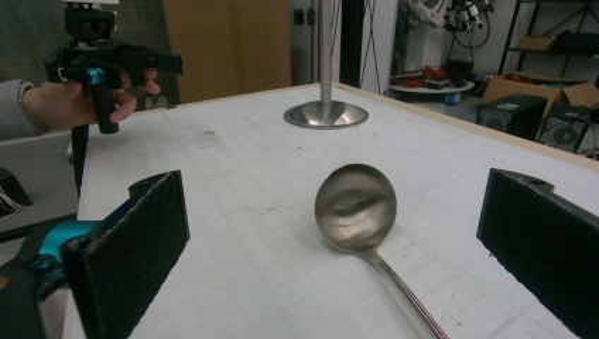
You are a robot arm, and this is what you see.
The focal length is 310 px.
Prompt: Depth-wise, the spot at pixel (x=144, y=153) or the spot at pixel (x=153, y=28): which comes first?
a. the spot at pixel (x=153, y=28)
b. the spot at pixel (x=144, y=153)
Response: b

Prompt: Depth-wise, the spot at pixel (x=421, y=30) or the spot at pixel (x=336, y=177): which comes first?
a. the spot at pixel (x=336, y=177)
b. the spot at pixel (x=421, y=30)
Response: a

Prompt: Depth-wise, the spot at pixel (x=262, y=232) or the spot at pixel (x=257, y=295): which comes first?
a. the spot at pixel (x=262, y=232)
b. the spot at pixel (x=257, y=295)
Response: b

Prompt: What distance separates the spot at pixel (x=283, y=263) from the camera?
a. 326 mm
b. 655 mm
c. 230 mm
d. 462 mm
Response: c

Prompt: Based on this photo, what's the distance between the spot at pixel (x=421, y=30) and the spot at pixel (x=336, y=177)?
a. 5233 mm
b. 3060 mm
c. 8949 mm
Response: b

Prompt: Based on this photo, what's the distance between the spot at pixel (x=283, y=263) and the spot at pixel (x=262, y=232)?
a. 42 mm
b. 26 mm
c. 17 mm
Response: a

